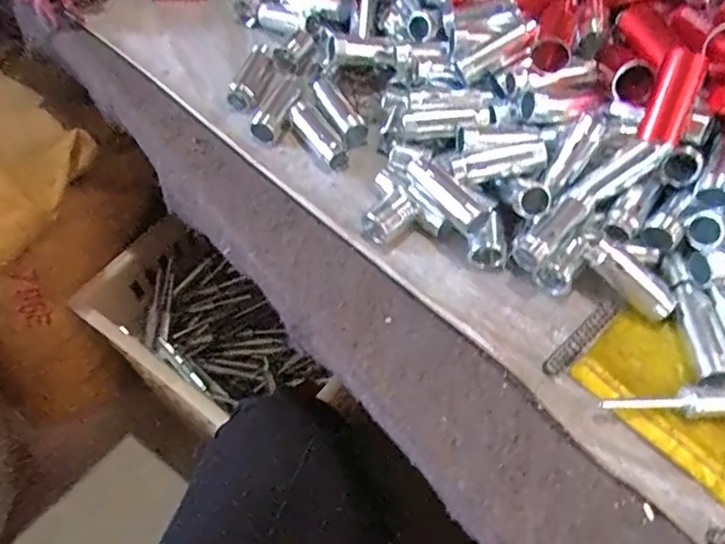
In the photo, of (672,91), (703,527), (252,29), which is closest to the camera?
(703,527)

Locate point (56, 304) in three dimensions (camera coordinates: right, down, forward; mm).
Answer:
(-409, 44, 782)

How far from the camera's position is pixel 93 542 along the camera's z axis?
0.927m

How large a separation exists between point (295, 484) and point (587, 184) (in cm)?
36.8

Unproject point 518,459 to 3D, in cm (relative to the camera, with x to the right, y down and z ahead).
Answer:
(9.6, 11.5, 35.1)

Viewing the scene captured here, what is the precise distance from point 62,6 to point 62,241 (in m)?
0.267

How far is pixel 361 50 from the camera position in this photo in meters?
0.522

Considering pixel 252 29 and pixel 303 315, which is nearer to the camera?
pixel 303 315

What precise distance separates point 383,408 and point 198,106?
0.335m

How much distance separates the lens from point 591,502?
0.337 metres

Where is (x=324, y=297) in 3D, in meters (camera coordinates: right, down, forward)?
(-0.028, 0.019, 0.421)

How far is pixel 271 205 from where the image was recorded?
46.2 cm

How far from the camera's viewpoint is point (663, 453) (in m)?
0.349

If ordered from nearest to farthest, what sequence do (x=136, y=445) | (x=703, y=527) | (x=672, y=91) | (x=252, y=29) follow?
(x=703, y=527) < (x=672, y=91) < (x=252, y=29) < (x=136, y=445)

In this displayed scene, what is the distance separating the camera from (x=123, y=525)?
946mm

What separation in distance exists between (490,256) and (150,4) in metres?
0.472

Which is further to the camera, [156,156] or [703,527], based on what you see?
[156,156]

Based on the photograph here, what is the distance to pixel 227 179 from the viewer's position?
0.482m

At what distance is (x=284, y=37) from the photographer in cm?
54.9

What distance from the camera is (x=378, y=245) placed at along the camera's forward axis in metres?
0.442

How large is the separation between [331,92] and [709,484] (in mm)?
411

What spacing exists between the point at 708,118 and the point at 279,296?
1.102 ft

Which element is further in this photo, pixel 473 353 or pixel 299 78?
pixel 299 78
